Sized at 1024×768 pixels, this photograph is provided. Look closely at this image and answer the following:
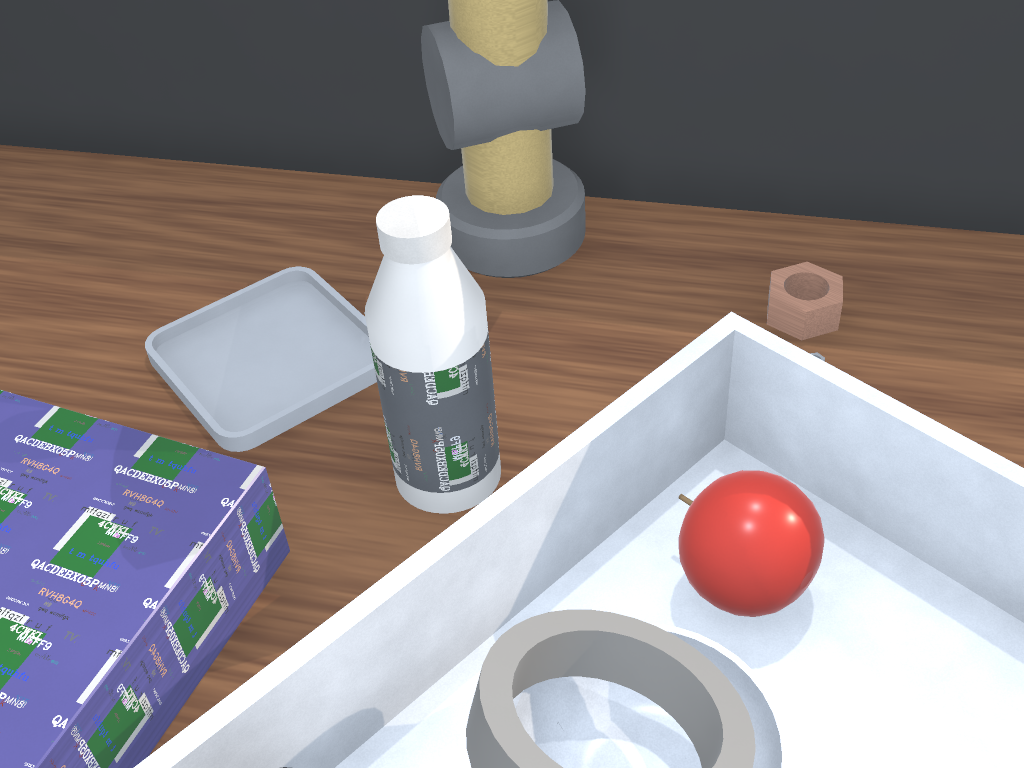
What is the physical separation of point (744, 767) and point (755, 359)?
7.88 inches

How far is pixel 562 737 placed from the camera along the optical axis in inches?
18.26

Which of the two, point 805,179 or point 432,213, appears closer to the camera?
point 432,213

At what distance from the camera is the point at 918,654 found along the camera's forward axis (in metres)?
0.491

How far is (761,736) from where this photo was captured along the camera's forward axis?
0.446 metres

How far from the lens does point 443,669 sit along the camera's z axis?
494mm

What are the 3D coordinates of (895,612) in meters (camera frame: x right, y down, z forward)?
(0.165, 0.098, 0.507)

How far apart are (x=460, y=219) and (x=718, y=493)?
26.7 cm

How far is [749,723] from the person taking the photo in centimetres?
41.9

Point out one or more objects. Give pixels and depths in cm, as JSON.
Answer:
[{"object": "tray", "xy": [265, 357], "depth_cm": 65.2}, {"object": "bottle", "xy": [432, 361], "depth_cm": 49.9}]

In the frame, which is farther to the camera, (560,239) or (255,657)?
(560,239)

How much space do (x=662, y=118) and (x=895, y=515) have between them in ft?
0.960

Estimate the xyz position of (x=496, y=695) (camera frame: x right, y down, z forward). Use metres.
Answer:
(-0.005, 0.107, 0.404)

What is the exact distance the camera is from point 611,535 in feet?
1.793

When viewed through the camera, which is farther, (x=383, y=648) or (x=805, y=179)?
(x=805, y=179)

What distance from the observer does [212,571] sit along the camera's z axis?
493 millimetres

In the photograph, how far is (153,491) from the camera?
506mm

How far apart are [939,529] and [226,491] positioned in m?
0.307
